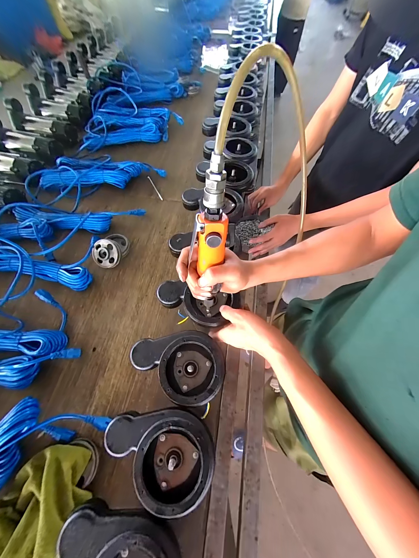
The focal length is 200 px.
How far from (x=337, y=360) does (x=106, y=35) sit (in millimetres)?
2217

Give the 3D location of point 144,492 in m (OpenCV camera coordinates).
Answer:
(-0.090, 0.297, 0.274)

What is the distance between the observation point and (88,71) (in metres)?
1.156

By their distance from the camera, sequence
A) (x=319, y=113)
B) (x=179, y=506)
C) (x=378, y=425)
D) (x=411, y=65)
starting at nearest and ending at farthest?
(x=378, y=425), (x=179, y=506), (x=411, y=65), (x=319, y=113)

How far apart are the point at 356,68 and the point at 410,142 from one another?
25.9 centimetres

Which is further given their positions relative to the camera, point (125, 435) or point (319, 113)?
point (319, 113)

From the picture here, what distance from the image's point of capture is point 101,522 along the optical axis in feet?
0.876

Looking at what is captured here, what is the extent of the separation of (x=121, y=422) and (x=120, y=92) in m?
1.471

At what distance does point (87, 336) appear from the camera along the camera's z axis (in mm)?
554

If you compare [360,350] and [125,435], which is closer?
[360,350]

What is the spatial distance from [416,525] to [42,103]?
165.1cm

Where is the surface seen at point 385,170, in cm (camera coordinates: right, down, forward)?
(43.5, -26.9, 48.8)

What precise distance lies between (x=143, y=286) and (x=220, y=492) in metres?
0.527

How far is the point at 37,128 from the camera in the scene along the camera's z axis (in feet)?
2.961

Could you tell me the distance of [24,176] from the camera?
0.778 metres

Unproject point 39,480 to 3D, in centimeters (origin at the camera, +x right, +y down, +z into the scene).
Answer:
(-33.5, 39.6, 38.9)

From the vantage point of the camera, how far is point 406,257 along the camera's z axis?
236 mm

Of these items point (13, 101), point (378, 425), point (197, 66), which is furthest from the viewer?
point (197, 66)

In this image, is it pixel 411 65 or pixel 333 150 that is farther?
pixel 333 150

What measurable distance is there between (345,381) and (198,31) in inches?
114.93

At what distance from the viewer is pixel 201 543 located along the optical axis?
0.381m

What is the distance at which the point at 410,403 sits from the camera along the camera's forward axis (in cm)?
20.7

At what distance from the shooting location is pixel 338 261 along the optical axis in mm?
339
